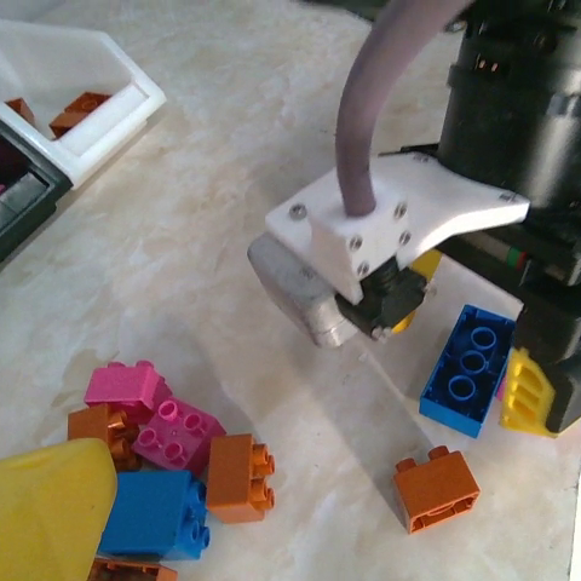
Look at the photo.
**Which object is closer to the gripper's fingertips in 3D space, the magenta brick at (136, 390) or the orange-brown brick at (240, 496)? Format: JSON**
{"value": "orange-brown brick"}

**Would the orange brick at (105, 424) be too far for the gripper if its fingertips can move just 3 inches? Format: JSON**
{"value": true}

